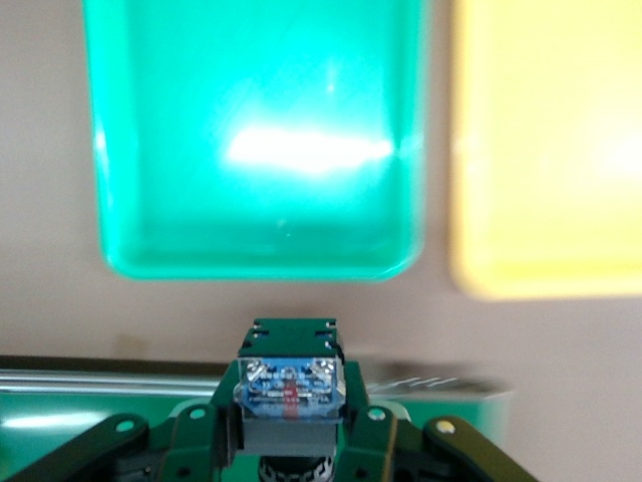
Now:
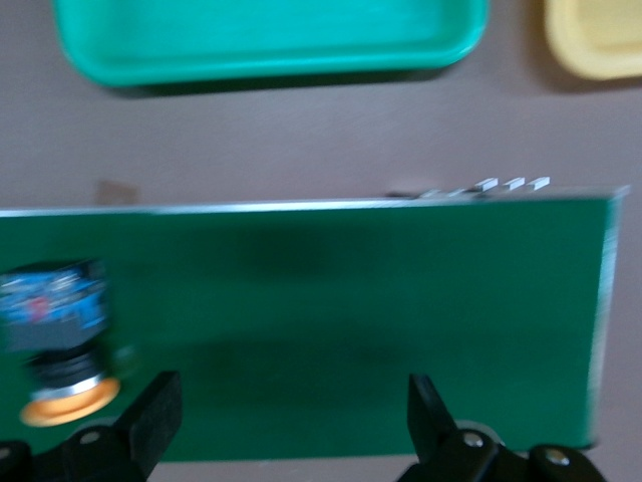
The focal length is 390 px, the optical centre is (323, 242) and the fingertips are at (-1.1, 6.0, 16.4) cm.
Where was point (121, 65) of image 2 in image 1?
[146, 265]
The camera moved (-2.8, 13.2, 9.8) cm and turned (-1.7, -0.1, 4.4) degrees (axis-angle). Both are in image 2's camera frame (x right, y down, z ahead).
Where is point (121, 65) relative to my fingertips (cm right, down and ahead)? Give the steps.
In image 1: (146, 265)
Lens distortion: small
Corrected for the turn = (146, 265) rotated by (1.7, 0.1, -4.4) degrees = (149, 267)
Disparity in y = 267 − 65 = 202 px
Pixels from centre = 267 − 242 = 25 px
Depth = (focal length × move down − pixels from centre × move ahead) ÷ disparity = (390 × 13.2 − 25 × 9.8) ÷ 202 = (5148 − 245) ÷ 202 = 4903 ÷ 202 = 24.3 cm
Right of the camera ≈ -12.7 cm
Down from the camera ≈ -11.2 cm
From the fingertips = (right, down, depth) − fingertips = (-12.7, -11.2, 24.3) − (-1.1, 6.0, 16.4) = (-11.6, -17.2, 7.9) cm
Between the fingers? no
